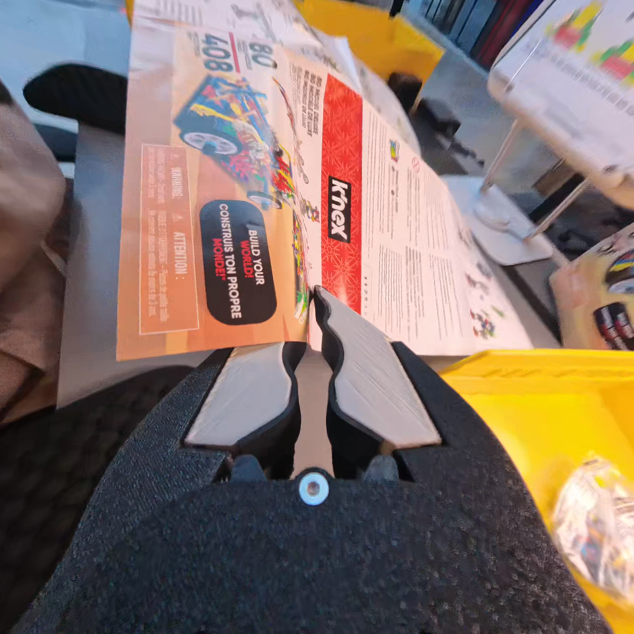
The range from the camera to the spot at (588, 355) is 23.7 cm.
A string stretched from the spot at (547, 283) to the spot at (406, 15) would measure 621.1 cm.
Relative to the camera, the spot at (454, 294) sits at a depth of 31.7 cm.
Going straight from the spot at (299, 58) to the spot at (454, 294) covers 26.7 cm.
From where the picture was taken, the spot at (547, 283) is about 45.0 cm away.
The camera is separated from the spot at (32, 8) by 174.4 cm.
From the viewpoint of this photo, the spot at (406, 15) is 426.9 cm away.
